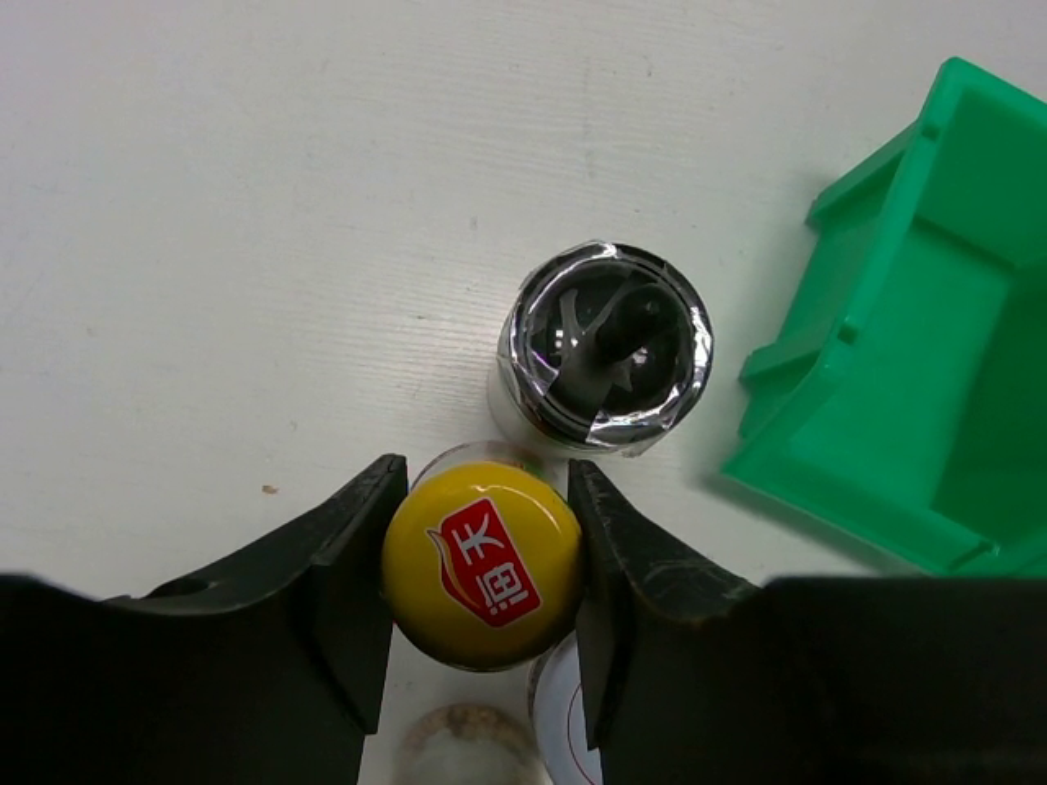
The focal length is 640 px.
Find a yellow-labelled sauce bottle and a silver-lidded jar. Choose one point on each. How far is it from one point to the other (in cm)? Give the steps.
Yellow-labelled sauce bottle: pixel (481, 551), depth ≈ 9.7 cm
Silver-lidded jar: pixel (606, 344), depth ≈ 17.6 cm
Difference in the image plane ≈ 4.9 cm
Depth difference = 17.6 − 9.7 = 7.9 cm
Straight-line distance = √(difference in the image plane² + depth difference²) = √(4.9² + 7.9²) = 9.3 cm
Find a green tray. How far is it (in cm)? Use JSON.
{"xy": [895, 421], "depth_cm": 30.6}
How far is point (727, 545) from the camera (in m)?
0.294
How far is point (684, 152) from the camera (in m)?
0.316
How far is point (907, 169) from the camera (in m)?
0.238
